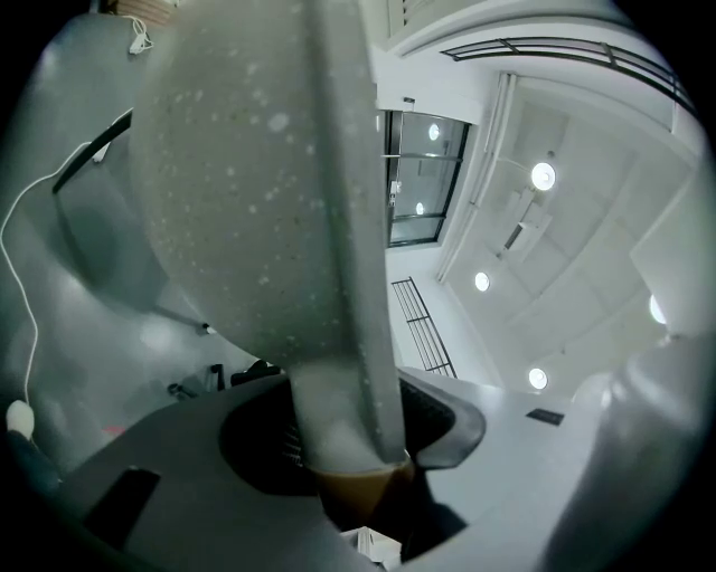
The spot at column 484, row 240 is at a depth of 343.2 cm.
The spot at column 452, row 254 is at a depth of 410.3 cm.
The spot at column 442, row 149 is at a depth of 257.6 cm.
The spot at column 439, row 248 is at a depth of 429.8 cm.
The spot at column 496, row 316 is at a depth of 349.4 cm.
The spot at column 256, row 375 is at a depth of 64.7 cm.
